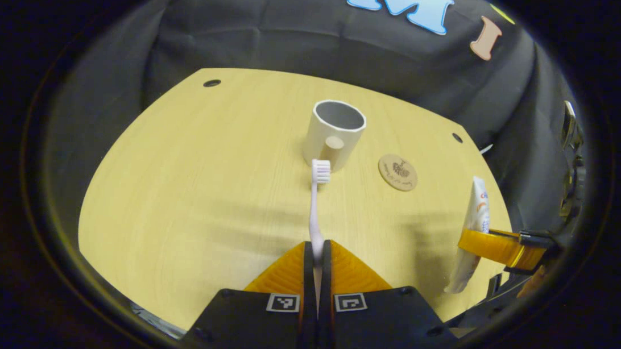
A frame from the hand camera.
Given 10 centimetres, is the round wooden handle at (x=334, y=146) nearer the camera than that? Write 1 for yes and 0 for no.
0
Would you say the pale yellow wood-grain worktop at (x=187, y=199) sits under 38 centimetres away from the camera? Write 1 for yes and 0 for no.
1
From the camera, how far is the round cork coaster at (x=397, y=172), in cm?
32.4
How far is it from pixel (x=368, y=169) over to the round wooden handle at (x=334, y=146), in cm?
12.8
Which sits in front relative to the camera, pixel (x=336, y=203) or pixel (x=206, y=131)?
pixel (x=336, y=203)
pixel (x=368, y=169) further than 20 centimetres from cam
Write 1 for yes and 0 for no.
1
